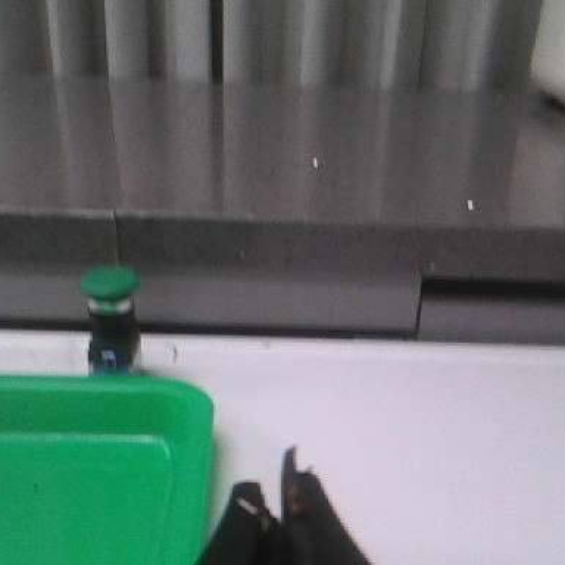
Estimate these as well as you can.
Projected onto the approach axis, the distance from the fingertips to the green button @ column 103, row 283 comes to 34 centimetres.
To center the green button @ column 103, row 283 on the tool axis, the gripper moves 11 centimetres to the left and 6 centimetres down.
